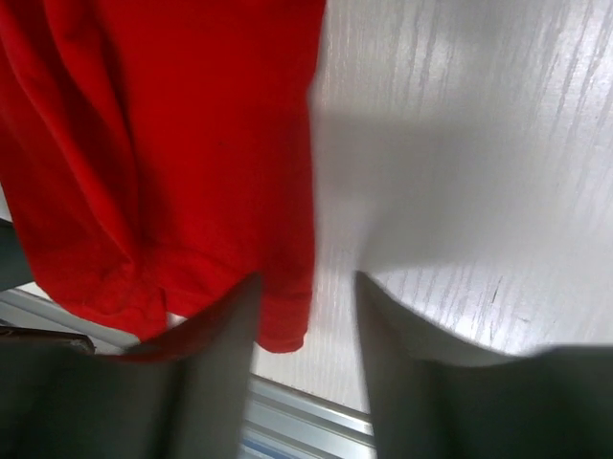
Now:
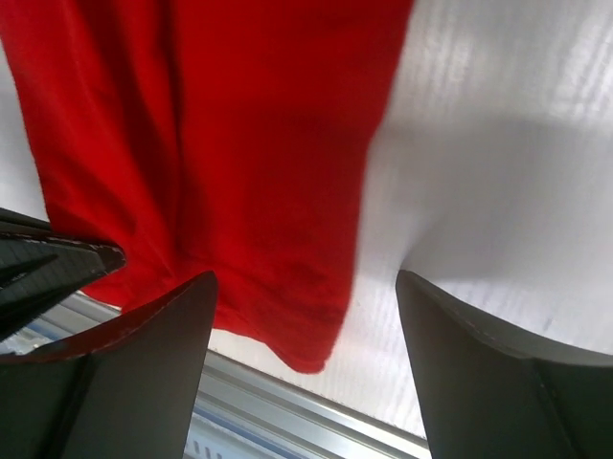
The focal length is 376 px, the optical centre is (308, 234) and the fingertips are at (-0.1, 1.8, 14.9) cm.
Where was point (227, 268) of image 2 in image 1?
[195, 252]
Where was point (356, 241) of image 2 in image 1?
[315, 228]
